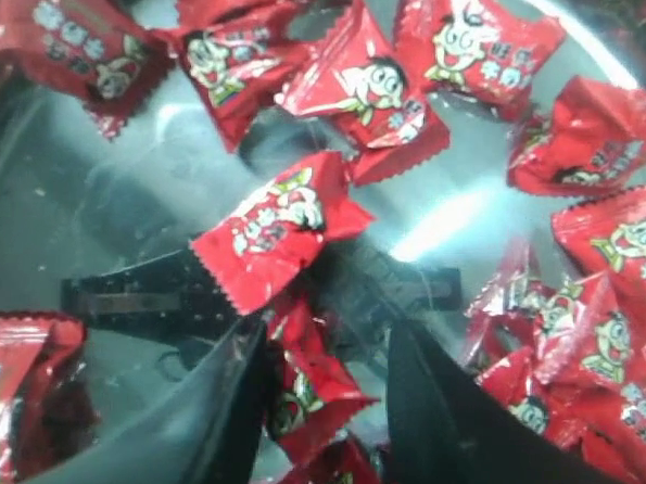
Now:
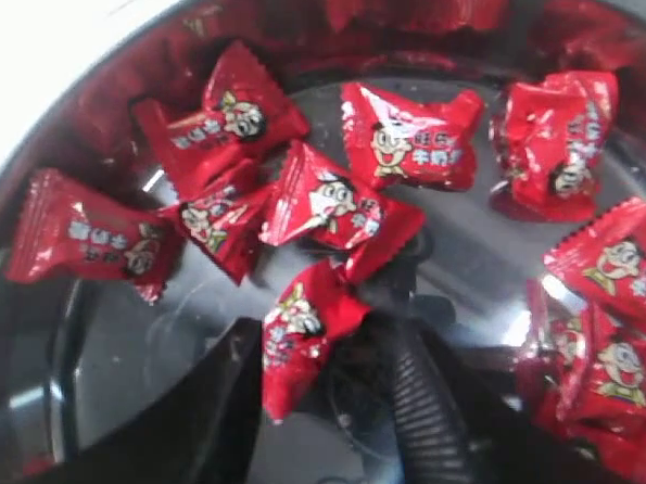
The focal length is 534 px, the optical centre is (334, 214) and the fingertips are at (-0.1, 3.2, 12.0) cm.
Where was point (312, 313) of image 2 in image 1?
[316, 205]
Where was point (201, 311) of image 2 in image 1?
[165, 168]
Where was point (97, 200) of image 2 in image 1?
out of view
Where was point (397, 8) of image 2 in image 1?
out of view
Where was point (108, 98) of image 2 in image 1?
out of view
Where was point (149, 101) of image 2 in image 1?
out of view
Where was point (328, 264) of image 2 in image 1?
[340, 157]
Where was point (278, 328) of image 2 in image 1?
[269, 211]
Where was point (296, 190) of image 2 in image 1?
[339, 60]
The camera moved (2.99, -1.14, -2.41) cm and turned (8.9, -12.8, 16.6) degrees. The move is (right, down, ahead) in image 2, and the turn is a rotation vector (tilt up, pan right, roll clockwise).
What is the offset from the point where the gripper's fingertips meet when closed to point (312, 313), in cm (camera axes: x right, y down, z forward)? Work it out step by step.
In image 1: (316, 205)
Lens distortion: small
With the camera's turn undone = (316, 205) rotated by (-8.9, 12.8, -16.6) degrees = (446, 276)
Parallax in x = 446 − 312 = 134 px
Pixels from centre = 446 − 334 = 112 px
Depth = (focal length × move right − pixels from centre × move ahead) / parallax = (534 × 2.99 − 112 × (-2.41)) / 134 = (1596.66 − (-269.92)) / 134 = 1866.58 / 134 = 13.9 cm
Right of the camera = (x − centre x) × depth / focal length = (312 − 334) × 13.9 / 534 = -0.6 cm
Down from the camera = (y − centre y) × depth / focal length = (313 − 214) × 13.9 / 534 = 2.6 cm
From the fingertips = (right, down, depth) − fingertips = (-0.6, 2.6, 13.9) − (-0.1, 3.2, 12.0) = (-0.5, -0.6, 1.9) cm
Between the fingers? no
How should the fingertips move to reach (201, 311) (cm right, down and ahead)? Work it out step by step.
In image 1: (165, 168)
Lens distortion: small
With the camera's turn undone = (165, 168) rotated by (-8.9, 12.8, -16.6) degrees = (294, 282)
Parallax in x = 294 − 201 = 93 px
Pixels from centre = 294 − 334 = -40 px
Depth = (focal length × move right − pixels from centre × move ahead) / parallax = (534 × 2.99 − (-40) × (-2.41)) / 93 = (1596.66 − 96.4) / 93 = 1500.26 / 93 = 16.1 cm
Right of the camera = (x − centre x) × depth / focal length = (201 − 334) × 16.1 / 534 = -4.0 cm
Down from the camera = (y − centre y) × depth / focal length = (311 − 214) × 16.1 / 534 = 2.9 cm
From the fingertips = (right, down, depth) − fingertips = (-4.0, 2.9, 16.1) − (-0.1, 3.2, 12.0) = (-3.9, -0.3, 4.1) cm
Between the fingers? no
